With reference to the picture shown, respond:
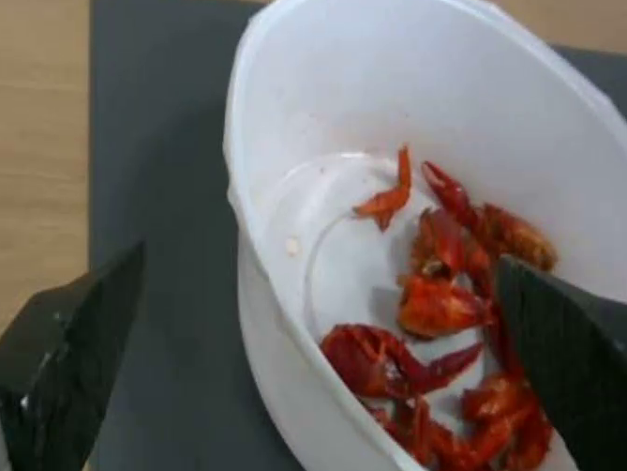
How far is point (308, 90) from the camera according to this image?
26.3 centimetres

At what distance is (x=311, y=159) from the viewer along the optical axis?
285 millimetres

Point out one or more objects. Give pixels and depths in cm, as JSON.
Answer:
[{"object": "mat", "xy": [152, 120], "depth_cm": 30.2}]

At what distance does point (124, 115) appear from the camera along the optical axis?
29.6 centimetres

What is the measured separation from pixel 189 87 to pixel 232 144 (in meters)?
0.167

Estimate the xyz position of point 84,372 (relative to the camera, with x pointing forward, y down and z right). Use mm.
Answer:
(93, 22, -49)

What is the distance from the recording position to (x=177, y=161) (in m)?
0.293

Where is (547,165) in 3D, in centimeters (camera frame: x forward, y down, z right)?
(28.2, -3.1, 13.9)

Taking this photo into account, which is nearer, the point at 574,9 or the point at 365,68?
the point at 365,68

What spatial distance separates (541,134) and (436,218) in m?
0.071

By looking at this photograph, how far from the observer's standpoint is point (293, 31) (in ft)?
0.786

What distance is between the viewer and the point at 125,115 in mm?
297

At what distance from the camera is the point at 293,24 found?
0.238 metres

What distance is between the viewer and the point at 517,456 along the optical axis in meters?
0.227

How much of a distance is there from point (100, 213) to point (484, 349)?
0.230 metres

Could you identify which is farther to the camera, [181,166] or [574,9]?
[574,9]

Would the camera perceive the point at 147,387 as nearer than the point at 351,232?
Yes

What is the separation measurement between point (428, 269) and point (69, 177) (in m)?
0.216
